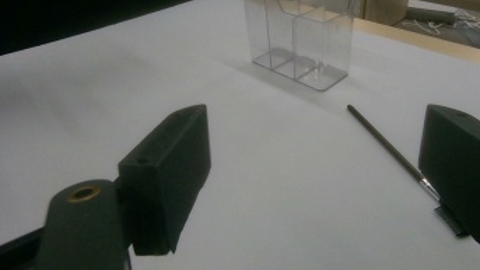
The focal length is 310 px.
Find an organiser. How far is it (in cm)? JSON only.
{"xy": [302, 52], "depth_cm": 34.7}
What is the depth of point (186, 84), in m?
0.386
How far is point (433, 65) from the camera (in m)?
0.400
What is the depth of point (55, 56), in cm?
46.6
